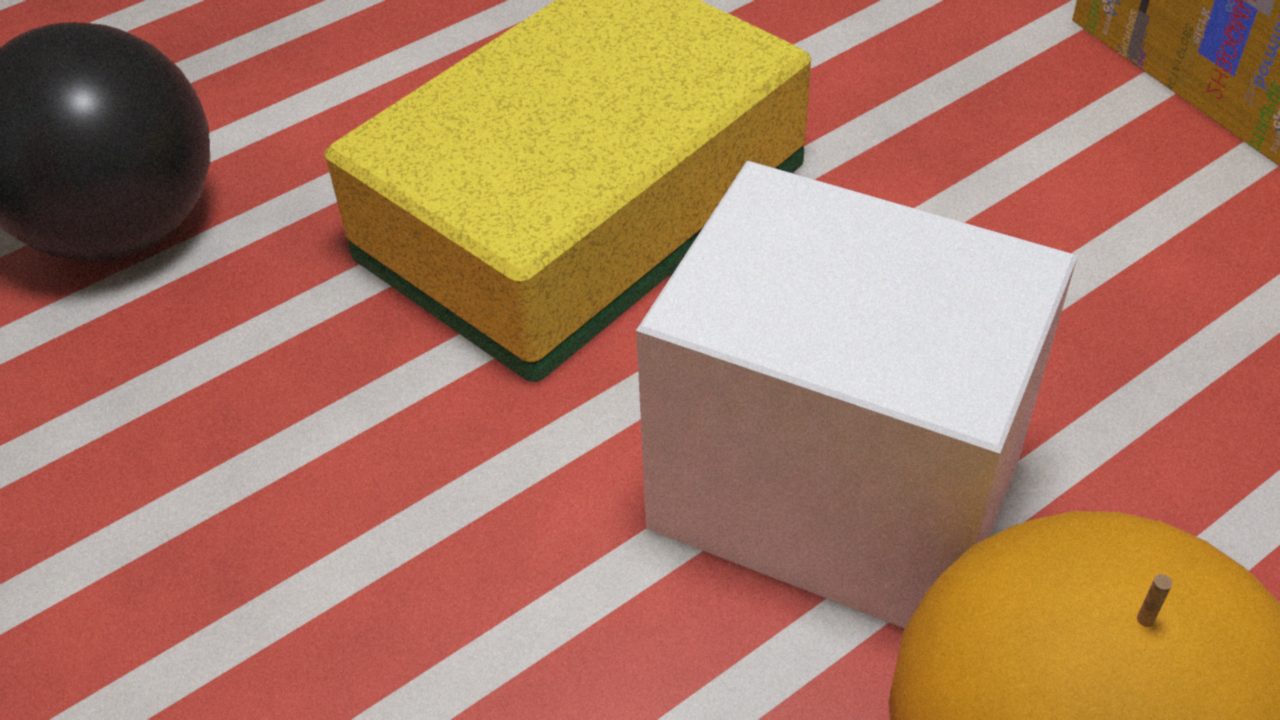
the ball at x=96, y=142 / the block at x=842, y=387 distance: 18 centimetres
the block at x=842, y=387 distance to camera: 23 centimetres
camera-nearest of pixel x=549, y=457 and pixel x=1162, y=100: pixel x=549, y=457
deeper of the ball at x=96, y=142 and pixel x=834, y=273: the ball at x=96, y=142
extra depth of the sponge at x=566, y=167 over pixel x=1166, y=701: 12 centimetres
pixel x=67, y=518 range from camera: 29 centimetres
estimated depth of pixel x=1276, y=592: 27 centimetres
